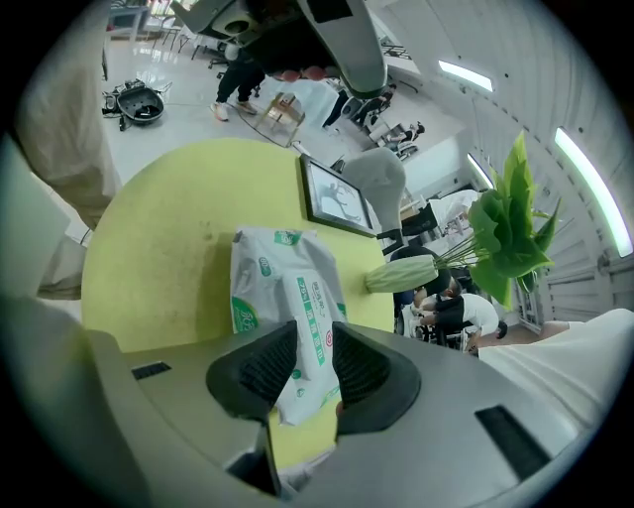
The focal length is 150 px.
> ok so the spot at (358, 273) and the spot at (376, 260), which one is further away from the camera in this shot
The spot at (376, 260) lies farther out.
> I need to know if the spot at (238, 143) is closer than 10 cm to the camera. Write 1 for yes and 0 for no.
0
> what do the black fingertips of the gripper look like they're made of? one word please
rubber
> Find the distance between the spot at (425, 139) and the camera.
I'd say 294.4 cm.
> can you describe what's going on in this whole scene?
a gripper with black fingers is reaching toward a white and green package on a rounded yellow-green table, seen through a fisheye lens. a framed picture and a pale vase with green leaves are also on the table. behind it is a bright, busy room with people, chairs, equipment and long ceiling lights.
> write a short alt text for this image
fisheye view of a robot gripper over a yellow-green table with a white and green package, a framed picture and a vase of leafy greenery.
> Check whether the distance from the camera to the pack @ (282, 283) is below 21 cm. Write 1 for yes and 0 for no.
1
